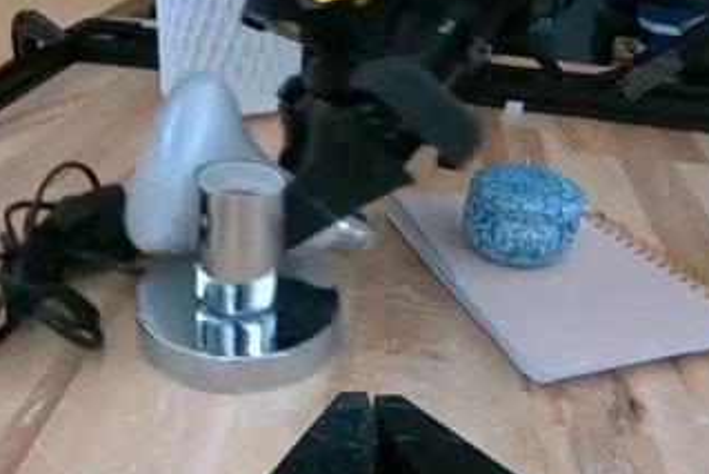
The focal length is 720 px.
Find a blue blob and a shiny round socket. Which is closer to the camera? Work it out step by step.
Blue blob: at (523, 201), depth ≈ 37.3 cm
Shiny round socket: at (241, 183), depth ≈ 31.2 cm
Depths: 31.2 < 37.3
Answer: shiny round socket
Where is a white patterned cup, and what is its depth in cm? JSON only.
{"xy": [212, 45], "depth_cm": 55.1}
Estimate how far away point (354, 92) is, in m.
0.300
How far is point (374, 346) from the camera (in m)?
0.345
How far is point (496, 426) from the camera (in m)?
0.303
